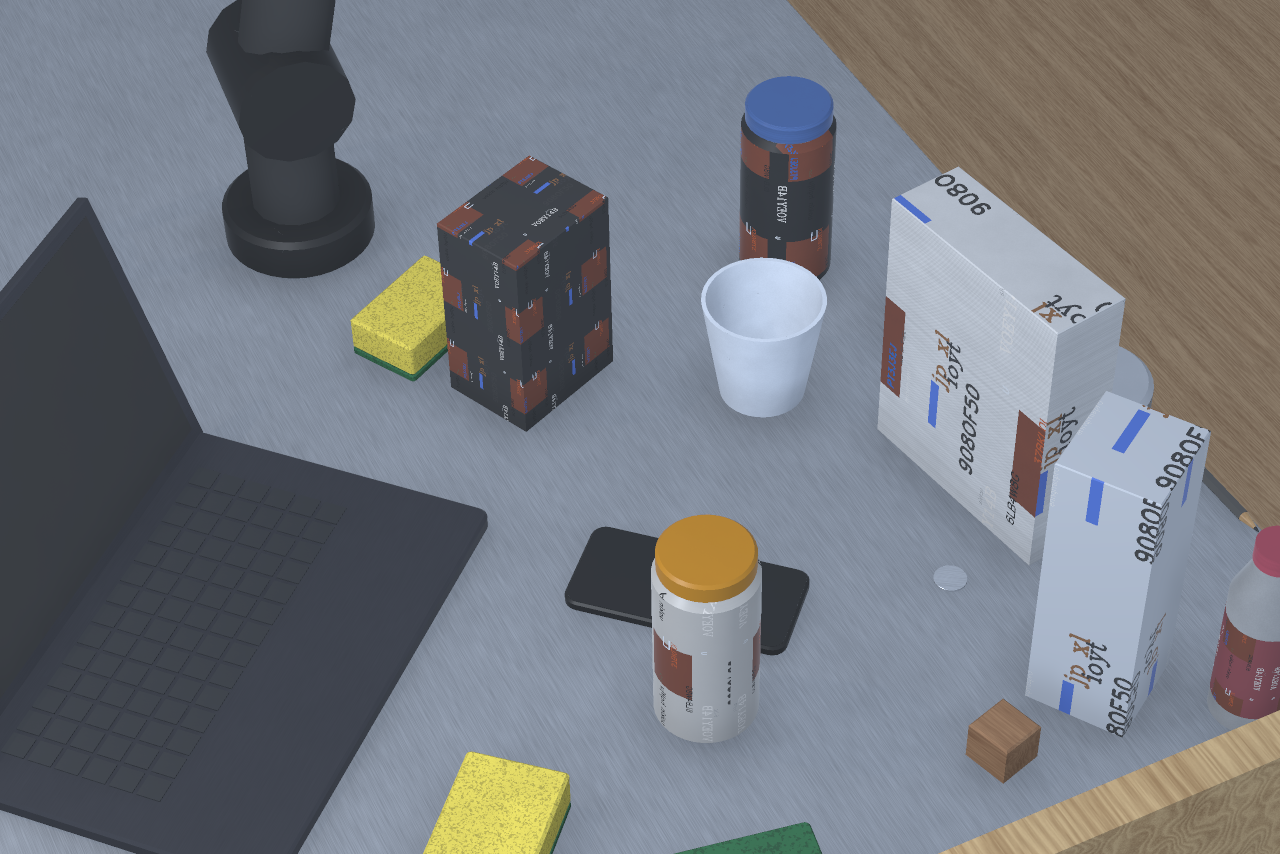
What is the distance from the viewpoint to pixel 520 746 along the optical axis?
1718mm

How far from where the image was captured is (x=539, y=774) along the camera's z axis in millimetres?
1661

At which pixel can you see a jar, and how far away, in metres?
[706,628], 1.634 metres

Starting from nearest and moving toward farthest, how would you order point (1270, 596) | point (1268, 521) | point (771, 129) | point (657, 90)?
point (1270, 596)
point (771, 129)
point (657, 90)
point (1268, 521)

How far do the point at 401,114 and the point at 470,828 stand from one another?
72.9 cm

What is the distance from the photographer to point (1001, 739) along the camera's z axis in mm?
1676

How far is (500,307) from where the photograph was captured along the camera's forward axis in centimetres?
184.7

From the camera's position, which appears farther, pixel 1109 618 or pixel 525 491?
pixel 525 491

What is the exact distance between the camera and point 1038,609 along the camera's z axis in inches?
66.18

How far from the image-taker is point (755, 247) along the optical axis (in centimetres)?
199.1

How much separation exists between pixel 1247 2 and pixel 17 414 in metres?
2.013

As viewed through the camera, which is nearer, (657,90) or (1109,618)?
(1109,618)

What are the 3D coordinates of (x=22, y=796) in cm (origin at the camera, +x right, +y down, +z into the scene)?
(-37.6, 22.5, 168.1)

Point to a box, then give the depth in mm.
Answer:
(1115,561), 1617 mm

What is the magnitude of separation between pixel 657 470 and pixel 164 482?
33.5cm

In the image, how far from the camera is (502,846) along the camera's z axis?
5.326 feet

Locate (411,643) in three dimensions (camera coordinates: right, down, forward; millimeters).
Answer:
(-146, 139, 1764)

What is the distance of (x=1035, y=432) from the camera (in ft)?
5.713

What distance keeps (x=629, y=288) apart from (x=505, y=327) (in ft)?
0.612
